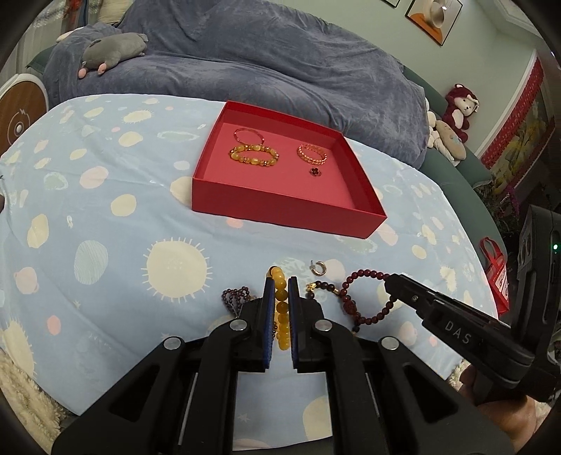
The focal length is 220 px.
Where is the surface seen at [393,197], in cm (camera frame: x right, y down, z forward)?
(24.1, -6.5, 41.4)

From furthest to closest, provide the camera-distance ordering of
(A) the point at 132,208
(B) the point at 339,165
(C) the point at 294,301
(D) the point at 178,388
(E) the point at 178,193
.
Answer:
1. (B) the point at 339,165
2. (E) the point at 178,193
3. (A) the point at 132,208
4. (C) the point at 294,301
5. (D) the point at 178,388

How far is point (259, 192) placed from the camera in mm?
214

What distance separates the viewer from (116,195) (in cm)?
20.2

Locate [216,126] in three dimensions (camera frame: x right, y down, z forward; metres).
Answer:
(-0.095, -0.149, 0.284)

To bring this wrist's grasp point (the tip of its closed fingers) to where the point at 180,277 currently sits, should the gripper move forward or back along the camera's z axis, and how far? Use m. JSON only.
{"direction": "forward", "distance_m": 0.050}

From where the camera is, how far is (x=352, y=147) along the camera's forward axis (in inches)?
19.86

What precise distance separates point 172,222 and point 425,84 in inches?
85.29

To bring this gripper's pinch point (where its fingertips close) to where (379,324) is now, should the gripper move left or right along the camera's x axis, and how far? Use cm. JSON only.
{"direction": "right", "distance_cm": 11.5}

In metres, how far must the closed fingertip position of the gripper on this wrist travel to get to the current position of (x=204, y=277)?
0.093

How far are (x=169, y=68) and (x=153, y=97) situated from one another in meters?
0.525

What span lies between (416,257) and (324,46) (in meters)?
1.343

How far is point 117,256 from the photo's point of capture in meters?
0.165

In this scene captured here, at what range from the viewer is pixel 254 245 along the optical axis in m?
0.229

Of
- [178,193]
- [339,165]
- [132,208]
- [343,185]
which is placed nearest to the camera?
[132,208]

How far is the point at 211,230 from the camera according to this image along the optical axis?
0.730 feet

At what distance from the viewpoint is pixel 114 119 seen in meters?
0.288

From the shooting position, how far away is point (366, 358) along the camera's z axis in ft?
0.200

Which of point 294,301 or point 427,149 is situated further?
point 427,149

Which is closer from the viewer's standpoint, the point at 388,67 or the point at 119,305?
the point at 119,305

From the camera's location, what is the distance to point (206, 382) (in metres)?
0.046

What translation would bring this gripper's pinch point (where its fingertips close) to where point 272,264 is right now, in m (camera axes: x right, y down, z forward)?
(-0.008, 0.004, 0.093)

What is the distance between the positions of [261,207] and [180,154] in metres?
0.161

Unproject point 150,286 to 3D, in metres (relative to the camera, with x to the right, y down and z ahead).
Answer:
(-0.117, 0.053, 0.164)

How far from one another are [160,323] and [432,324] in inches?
7.86

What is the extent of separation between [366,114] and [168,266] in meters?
1.160

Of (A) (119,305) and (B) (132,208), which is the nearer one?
(A) (119,305)
